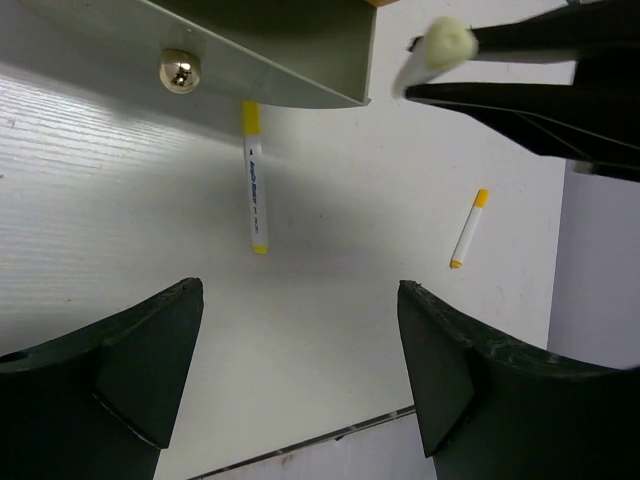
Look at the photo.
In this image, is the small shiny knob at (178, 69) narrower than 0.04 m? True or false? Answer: true
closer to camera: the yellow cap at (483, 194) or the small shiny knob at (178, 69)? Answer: small shiny knob
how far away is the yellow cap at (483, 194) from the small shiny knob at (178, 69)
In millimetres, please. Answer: 457
